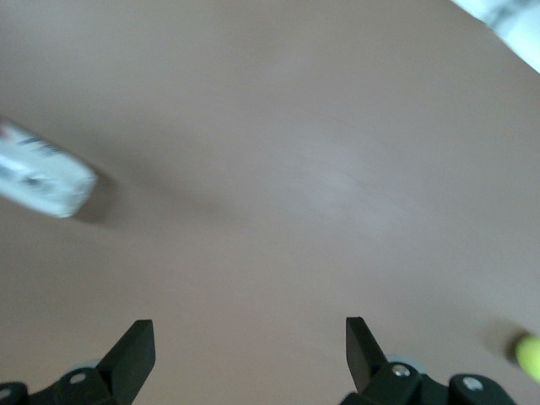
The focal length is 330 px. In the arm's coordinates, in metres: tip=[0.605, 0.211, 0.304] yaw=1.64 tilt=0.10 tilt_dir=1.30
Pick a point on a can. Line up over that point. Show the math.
Can: pixel (47, 177)
Going straight down, the gripper lands at: (241, 213)
Gap right in the picture ≈ -0.218 m
Gap up in the picture ≈ 0.060 m
Picture right, in the arm's axes = (cos(yaw), sin(yaw)) = (cos(1.64), sin(1.64)) = (-0.069, 0.998)
Picture up, in the arm's axes = (-sin(yaw), cos(yaw)) = (-0.998, -0.069)
Move = gap right × picture right + gap up × picture up = -0.218 × (-0.069, 0.998) + 0.060 × (-0.998, -0.069) = (-0.045, -0.222) m
Goal = tip + move = (0.605, 0.211) + (-0.045, -0.222) = (0.560, -0.011) m
Length of the move = √((-0.045)² + (-0.222)²) = 0.227 m
Lined up before the move (within 0.02 m)? 0.227 ≥ 0.02, so no
